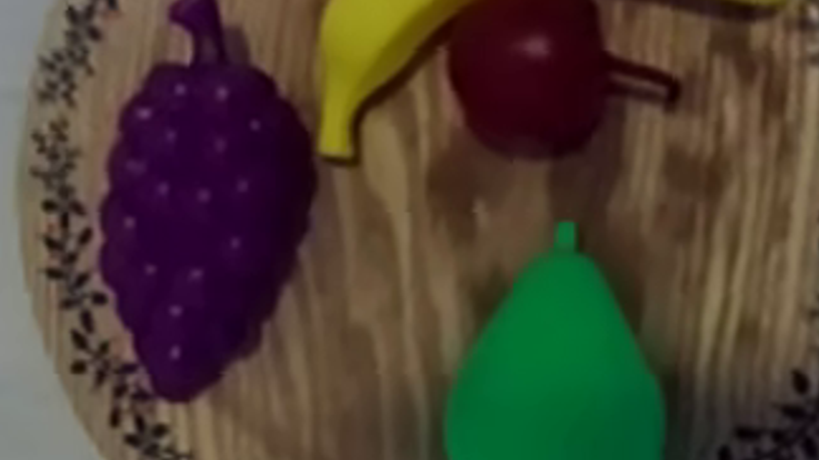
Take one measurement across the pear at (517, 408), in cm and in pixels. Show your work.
Actual size ≈ 6.3 cm
Endpoints: (446, 446), (637, 347)
Size in the image = sqrt((637 - 446)^2 + (446 - 347)^2) = 215 px
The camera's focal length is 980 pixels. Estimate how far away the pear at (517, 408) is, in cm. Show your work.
Distance = focal length * actual size / size in the image = 980 * 6.3 / 215 = 28.7 cm
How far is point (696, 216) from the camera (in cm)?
31.9
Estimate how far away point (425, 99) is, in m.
0.33
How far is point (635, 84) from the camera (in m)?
0.32
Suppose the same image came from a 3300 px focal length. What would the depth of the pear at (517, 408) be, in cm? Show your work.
Distance = focal length * actual size / size in the image = 3300 * 6.3 / 215 = 96.7 cm
